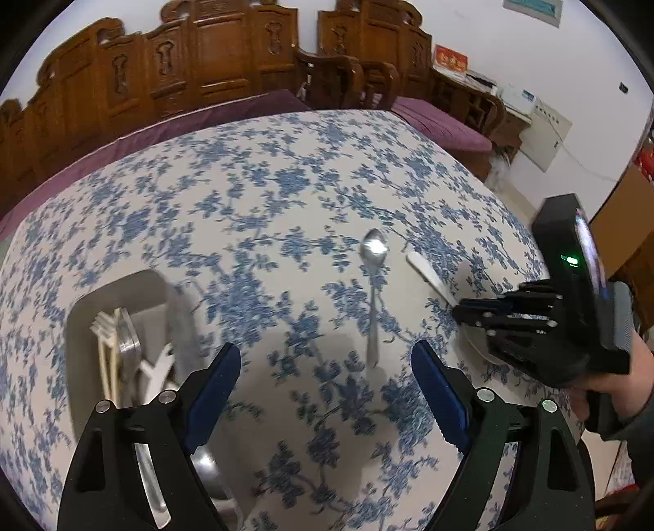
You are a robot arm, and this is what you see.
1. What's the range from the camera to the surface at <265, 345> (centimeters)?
Estimated at 20.1 cm.
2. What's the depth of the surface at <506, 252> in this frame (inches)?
Around 11.8 in.
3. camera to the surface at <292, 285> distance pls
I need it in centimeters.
Around 23.7 cm.
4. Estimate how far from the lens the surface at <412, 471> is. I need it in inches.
About 5.9 in.
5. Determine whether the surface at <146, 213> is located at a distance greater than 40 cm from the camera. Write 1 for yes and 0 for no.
0
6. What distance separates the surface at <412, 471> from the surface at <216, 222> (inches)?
It's about 12.7 in.
